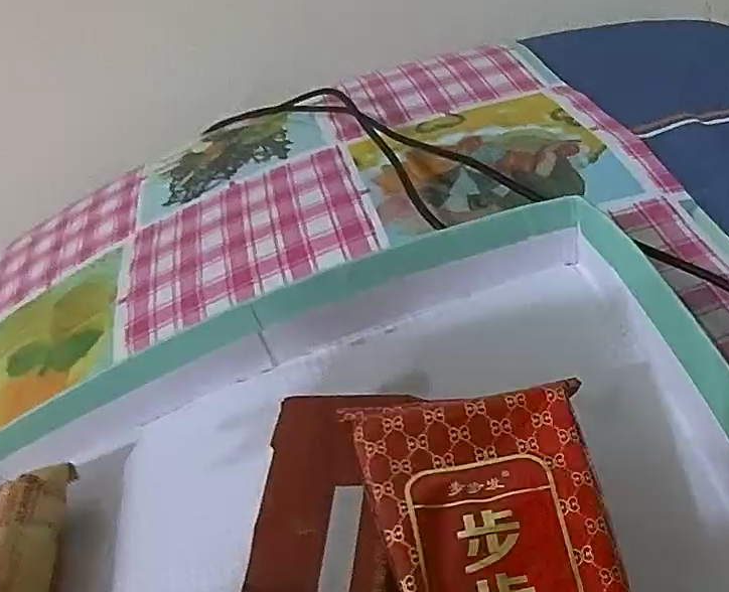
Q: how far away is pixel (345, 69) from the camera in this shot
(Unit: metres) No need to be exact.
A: 0.42 m
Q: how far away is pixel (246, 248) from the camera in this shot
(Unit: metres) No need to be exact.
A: 0.29 m
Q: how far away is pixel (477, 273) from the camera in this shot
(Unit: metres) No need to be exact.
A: 0.22 m
